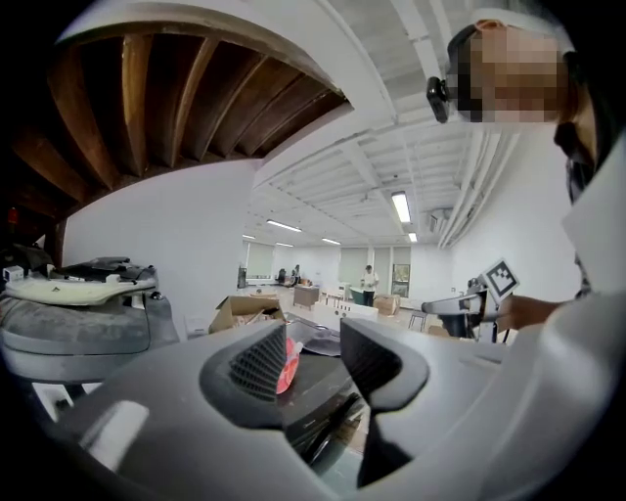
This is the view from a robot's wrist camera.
Tell me the distance from the viewpoint to point column 193, row 188. In meters, please. Just the number. -> 1.08
Tell me the distance from the viewpoint to point column 272, row 191. In meters, please. Just the number. -> 2.55
Tell me the distance from the viewpoint to point column 363, row 309. In meters, please. Just the number. -> 3.11
Tell me the distance from the viewpoint to point column 422, row 190. In meters, please. Just the number. -> 2.07
Tell me the distance from the viewpoint to point column 199, row 314. In meters, please. Just the number. -> 1.18
Tell me the distance from the viewpoint to point column 230, row 122. In meters, please. Just the number. -> 0.82
